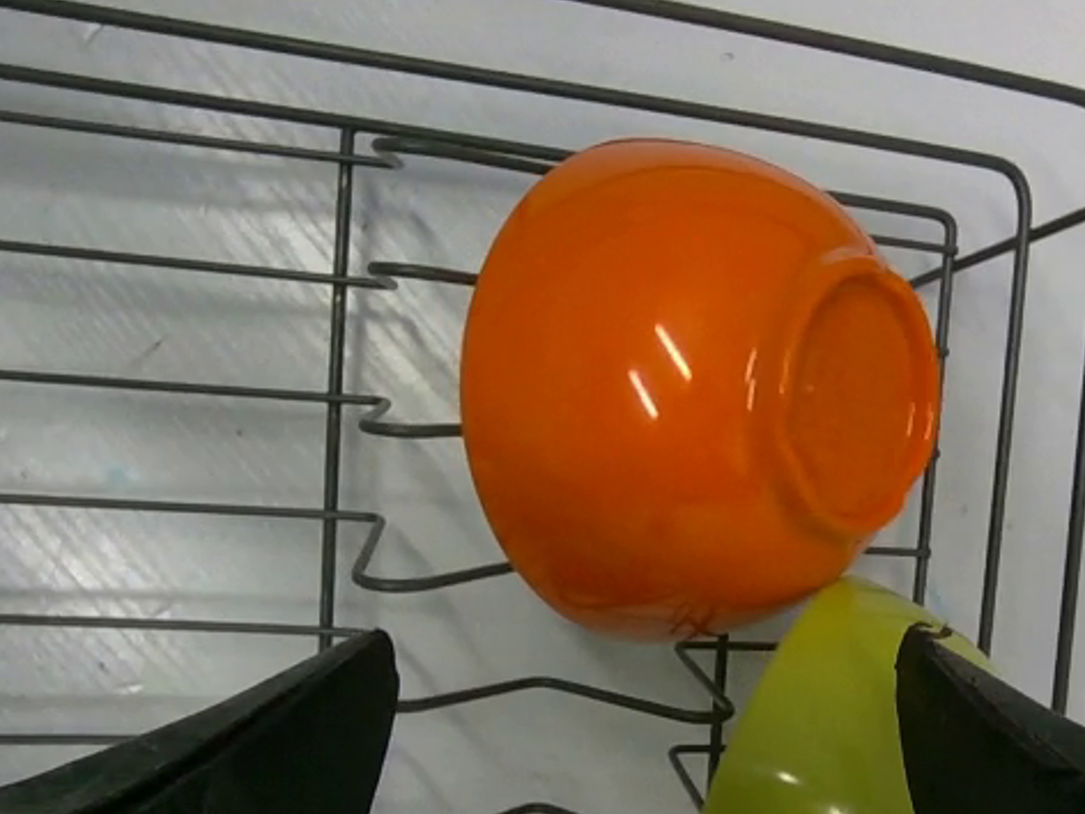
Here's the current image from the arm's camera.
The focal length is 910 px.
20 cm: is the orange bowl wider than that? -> No.
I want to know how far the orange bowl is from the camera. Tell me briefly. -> Estimated at 16.6 cm.
